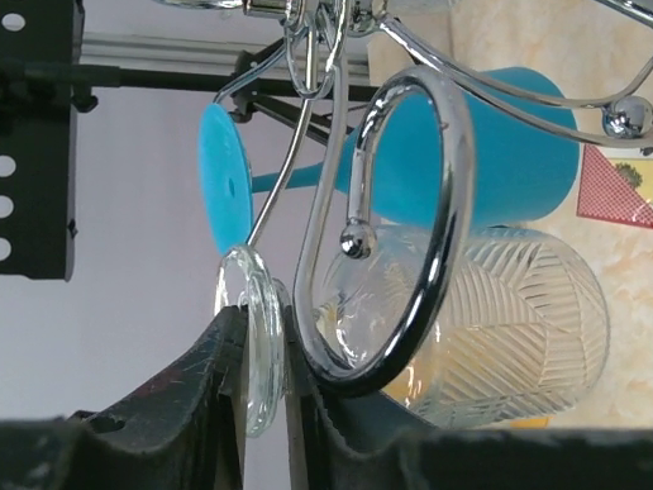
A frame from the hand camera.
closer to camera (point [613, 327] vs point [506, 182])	Point [506, 182]
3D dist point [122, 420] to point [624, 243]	46cm
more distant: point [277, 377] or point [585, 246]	Point [585, 246]
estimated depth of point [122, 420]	7cm
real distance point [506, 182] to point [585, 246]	27cm
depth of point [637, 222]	42cm
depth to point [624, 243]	45cm
